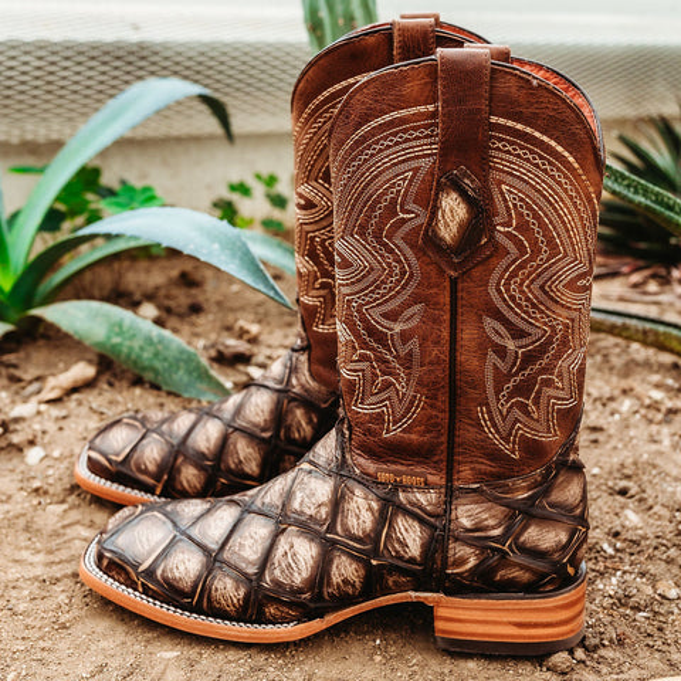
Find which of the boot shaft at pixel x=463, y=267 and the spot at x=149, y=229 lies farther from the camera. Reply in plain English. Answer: Of the pair the boot shaft at pixel x=463, y=267 and the spot at x=149, y=229, the one farther out is the spot at x=149, y=229.
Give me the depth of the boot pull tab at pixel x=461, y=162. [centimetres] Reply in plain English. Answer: Seen from the camera, the boot pull tab at pixel x=461, y=162 lies at a depth of 61.4 cm.
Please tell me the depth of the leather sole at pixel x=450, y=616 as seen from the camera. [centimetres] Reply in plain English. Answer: The estimated depth of the leather sole at pixel x=450, y=616 from the camera is 69.3 cm.
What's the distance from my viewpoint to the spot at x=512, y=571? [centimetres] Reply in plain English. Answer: Relative to the camera, the spot at x=512, y=571 sits at a depth of 68.0 cm.
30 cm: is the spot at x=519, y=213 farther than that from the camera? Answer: Yes.
